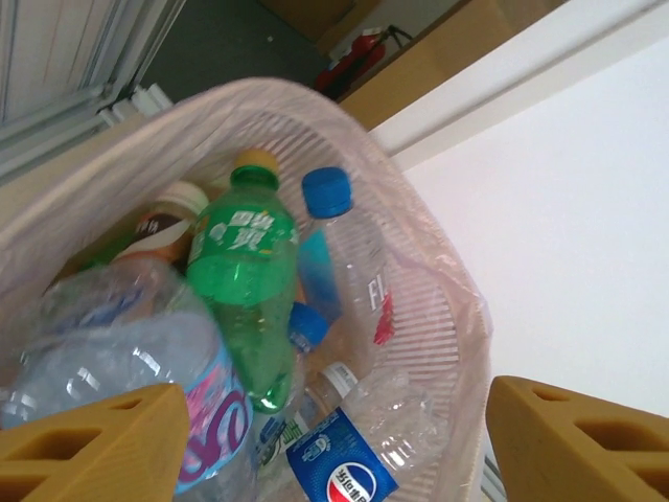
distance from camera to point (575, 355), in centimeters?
roughly 54.6 centimetres
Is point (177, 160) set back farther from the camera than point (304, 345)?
no
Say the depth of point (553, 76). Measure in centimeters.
roughly 36.2 centimetres
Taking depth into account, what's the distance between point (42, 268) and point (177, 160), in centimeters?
roughly 7.9 centimetres
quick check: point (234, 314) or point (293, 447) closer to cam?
point (234, 314)
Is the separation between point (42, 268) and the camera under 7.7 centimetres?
no
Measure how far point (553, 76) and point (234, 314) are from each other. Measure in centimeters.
roughly 34.9 centimetres
